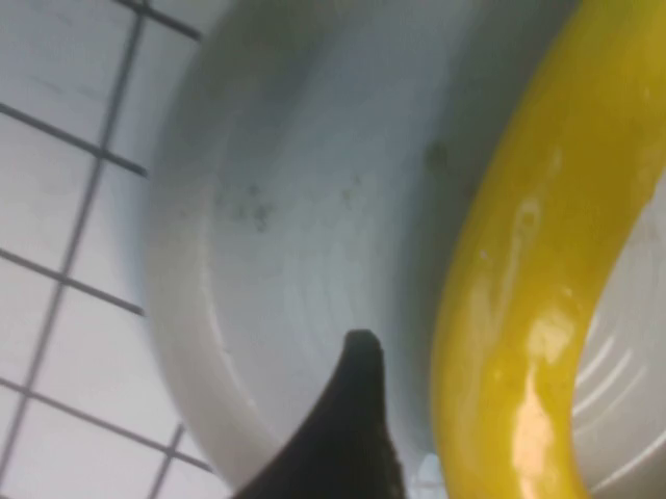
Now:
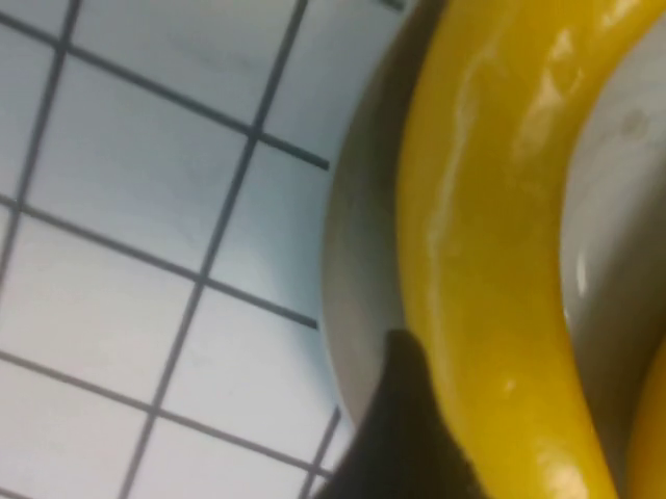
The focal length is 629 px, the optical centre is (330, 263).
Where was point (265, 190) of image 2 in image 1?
[113, 202]
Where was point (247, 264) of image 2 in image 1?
[100, 266]
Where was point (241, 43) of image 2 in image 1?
[84, 75]
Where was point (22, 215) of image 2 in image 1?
out of view
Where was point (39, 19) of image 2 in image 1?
out of view
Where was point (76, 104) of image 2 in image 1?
out of view
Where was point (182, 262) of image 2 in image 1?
[44, 263]
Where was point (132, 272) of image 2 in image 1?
[2, 272]
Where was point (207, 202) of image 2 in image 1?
[63, 211]
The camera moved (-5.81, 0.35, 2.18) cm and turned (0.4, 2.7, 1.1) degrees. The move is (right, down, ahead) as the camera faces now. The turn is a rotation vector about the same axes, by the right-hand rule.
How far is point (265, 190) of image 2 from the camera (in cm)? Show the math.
Same point in image 1: (113, 202)
Lens distortion: small
Corrected for the turn = (113, 202) rotated by (-0.4, -2.7, -1.1) degrees = (78, 210)
Parallax in x = 78 - 265 = -187 px
Pixels from centre = 78 - 330 = -252 px
Depth = (focal length * move right - pixels from centre * move ahead) / parallax = (629 * (-5.81) - (-252) * 2.18) / (-187) = (-3654.49 - (-549.36)) / (-187) = -3105.13 / (-187) = 16.6 cm
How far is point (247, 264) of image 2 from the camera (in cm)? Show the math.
Same point in image 1: (100, 266)
Lens distortion: small
Corrected for the turn = (100, 266) rotated by (-0.4, -2.7, -1.1) degrees = (66, 275)
Parallax in x = 66 - 247 = -181 px
Pixels from centre = 66 - 330 = -264 px
Depth = (focal length * move right - pixels from centre * move ahead) / parallax = (629 * (-5.81) - (-264) * 2.18) / (-181) = (-3654.49 - (-575.52)) / (-181) = -3078.97 / (-181) = 17.0 cm
